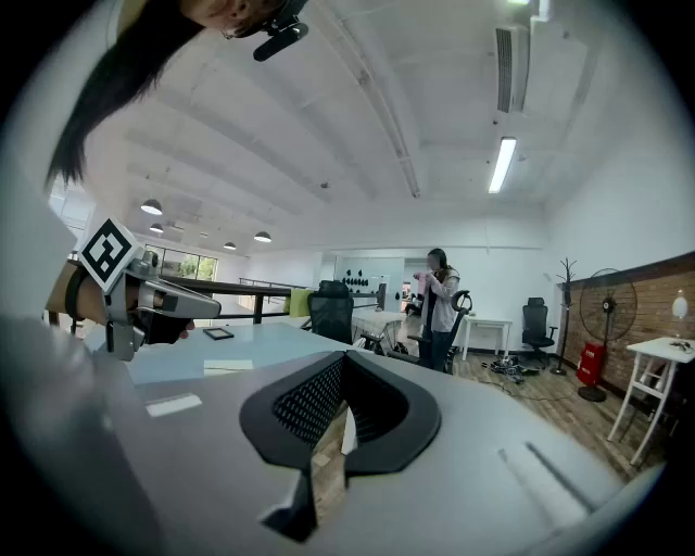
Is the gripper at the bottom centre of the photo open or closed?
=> The gripper is open, with a visible gap between its two jaws.
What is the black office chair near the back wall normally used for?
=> Sitting on.
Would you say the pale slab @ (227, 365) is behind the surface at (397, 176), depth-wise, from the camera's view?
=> nope
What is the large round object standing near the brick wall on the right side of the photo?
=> It is a standing electric fan.
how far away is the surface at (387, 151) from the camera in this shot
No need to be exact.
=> 2.5 m
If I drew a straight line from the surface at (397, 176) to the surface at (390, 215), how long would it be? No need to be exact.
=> 0.9 m
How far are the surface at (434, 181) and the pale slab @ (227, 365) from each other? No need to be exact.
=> 4.1 m
